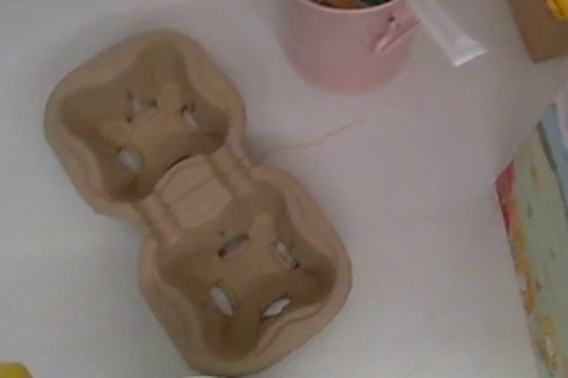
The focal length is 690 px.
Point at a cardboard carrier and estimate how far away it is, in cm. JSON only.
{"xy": [197, 203], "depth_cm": 39.4}
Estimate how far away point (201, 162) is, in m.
0.402
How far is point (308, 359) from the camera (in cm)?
41.9
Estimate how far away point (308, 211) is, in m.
0.394
